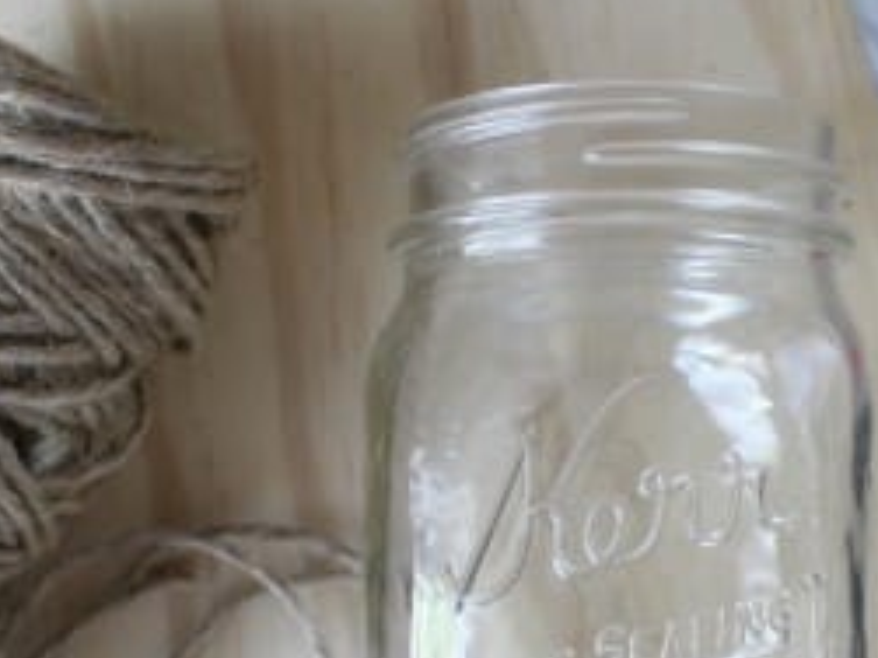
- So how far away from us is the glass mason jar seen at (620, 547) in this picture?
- 54.5 cm
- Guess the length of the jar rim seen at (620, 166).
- 7.8 cm
